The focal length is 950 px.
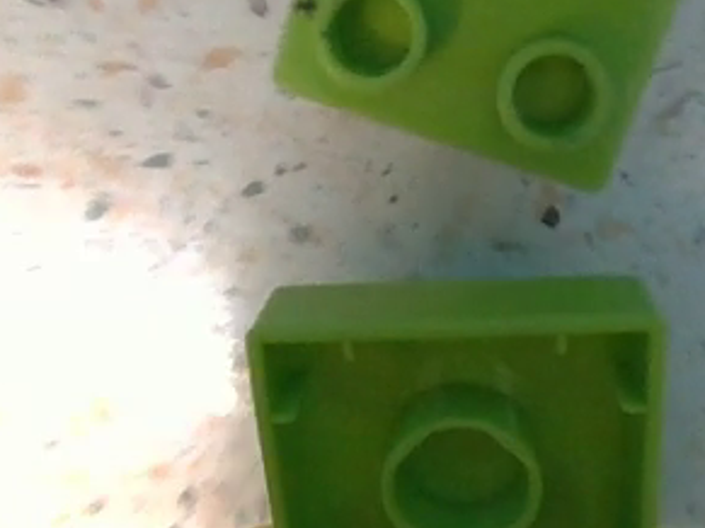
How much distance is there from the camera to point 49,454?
11.0 centimetres

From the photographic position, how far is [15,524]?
0.114 metres

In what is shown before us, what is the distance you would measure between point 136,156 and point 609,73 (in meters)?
0.048

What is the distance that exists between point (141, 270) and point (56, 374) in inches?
0.63

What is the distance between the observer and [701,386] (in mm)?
97

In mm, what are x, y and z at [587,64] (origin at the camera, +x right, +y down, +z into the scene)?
(19, -16, 76)

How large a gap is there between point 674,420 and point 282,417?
4.6 cm

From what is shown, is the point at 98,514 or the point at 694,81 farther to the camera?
the point at 98,514

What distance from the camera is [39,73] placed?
0.097 meters

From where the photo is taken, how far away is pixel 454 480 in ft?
0.264

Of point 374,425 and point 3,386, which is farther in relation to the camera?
point 3,386

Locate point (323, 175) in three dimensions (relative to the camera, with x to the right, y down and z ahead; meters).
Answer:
(-0.003, -0.009, 0.096)

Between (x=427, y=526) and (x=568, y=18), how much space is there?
0.044m

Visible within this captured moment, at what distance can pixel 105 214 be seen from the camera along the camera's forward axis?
10.1cm

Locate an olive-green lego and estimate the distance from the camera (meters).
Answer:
(459, 393), 0.078 meters

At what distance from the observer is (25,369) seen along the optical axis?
10.7 cm

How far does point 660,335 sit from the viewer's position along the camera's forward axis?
7.2cm
